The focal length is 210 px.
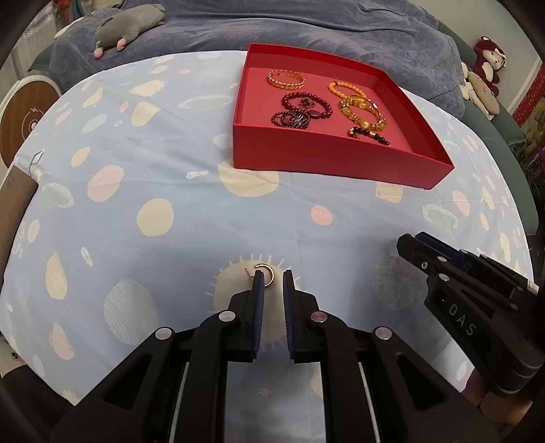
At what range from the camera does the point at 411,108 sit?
0.223 metres

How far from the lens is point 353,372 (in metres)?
0.047

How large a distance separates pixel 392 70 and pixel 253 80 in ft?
2.667

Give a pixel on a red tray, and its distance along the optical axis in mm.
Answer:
(326, 155), 166 mm

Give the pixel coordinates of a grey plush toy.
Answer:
(125, 29)

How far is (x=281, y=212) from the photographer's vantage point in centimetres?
16.8

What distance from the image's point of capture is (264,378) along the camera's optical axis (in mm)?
112

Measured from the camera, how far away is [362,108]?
0.265 meters

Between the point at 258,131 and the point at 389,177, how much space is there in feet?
0.466

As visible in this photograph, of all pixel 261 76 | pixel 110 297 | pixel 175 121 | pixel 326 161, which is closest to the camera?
pixel 110 297

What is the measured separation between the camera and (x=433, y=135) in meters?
0.192

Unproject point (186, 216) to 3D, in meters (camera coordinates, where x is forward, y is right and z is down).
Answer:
(0.156, -0.068, -0.004)

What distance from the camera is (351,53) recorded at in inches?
23.97

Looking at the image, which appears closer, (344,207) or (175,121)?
(344,207)

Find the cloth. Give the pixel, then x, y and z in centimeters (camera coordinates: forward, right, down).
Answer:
(153, 190), at (16.2, -10.5, -2.7)

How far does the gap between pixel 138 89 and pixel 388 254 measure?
40.6 centimetres

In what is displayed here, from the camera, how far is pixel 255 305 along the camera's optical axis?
0.291ft

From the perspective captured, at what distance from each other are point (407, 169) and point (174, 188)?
0.735 ft

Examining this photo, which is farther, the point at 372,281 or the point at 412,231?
the point at 412,231

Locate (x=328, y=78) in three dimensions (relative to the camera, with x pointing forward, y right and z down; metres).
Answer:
(0.297, 0.097, -0.251)
